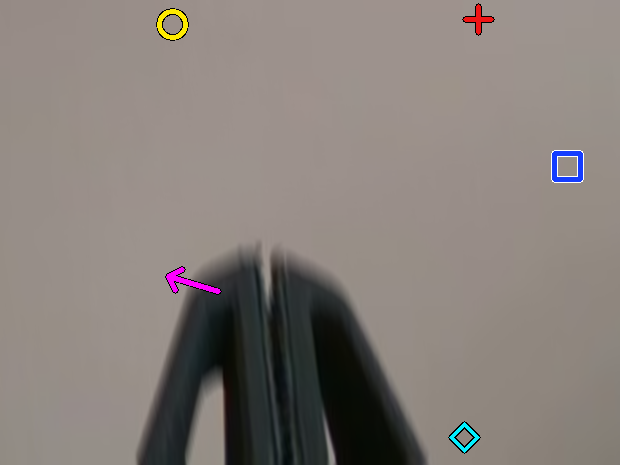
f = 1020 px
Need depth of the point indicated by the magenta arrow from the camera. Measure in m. 0.537
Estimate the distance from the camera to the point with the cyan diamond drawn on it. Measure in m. 0.665
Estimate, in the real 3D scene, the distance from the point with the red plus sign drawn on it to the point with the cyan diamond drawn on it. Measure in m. 0.285
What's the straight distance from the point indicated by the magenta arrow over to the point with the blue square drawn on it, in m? 0.213
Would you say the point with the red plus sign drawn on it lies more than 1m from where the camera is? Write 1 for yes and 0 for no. 0
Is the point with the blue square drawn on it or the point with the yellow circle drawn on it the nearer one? point with the yellow circle drawn on it
